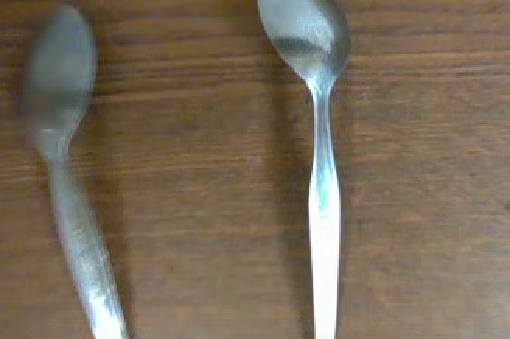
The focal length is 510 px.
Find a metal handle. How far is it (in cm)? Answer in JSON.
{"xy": [84, 251], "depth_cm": 16.9}
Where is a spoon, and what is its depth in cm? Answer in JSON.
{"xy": [302, 17], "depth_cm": 15.2}
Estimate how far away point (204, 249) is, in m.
0.17
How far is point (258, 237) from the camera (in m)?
0.17
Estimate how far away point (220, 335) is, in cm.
17.8
